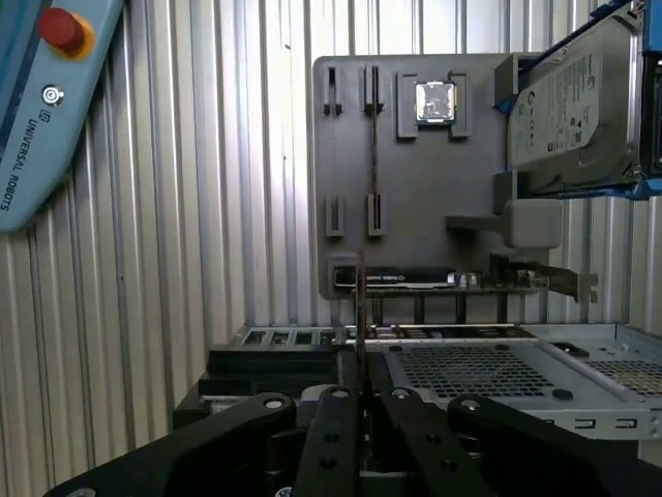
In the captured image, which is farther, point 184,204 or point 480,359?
point 184,204

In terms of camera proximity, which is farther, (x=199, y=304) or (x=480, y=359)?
(x=199, y=304)

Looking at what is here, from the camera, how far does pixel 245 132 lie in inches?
14.40

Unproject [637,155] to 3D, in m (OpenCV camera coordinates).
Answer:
(0.165, -0.053, 0.218)

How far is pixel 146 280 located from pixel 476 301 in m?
0.307

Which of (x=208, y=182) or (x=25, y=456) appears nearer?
(x=208, y=182)

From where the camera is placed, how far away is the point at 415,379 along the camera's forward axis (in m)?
0.255

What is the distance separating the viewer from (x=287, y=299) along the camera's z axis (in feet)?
1.242

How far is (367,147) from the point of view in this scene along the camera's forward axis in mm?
360

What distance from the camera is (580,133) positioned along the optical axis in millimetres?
257

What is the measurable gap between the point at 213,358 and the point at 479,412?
179 mm

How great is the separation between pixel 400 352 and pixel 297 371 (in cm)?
9.7

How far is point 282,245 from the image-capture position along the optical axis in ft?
1.228

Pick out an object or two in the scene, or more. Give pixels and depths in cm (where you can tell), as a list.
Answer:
- thin dark strip [373,135]: 35.4 cm
- ram [360,305]
- square silver processor chip [434,100]: 34.6 cm
- grey tray [414,250]: 36.7 cm
- silver hard drive [575,103]: 26.1 cm
- blue teach pendant [42,103]: 32.7 cm

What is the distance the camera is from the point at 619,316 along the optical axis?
15.04 inches

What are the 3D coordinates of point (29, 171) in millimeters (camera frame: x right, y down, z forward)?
(-249, -67, 332)

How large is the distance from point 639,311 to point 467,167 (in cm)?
21.6

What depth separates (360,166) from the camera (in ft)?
1.185
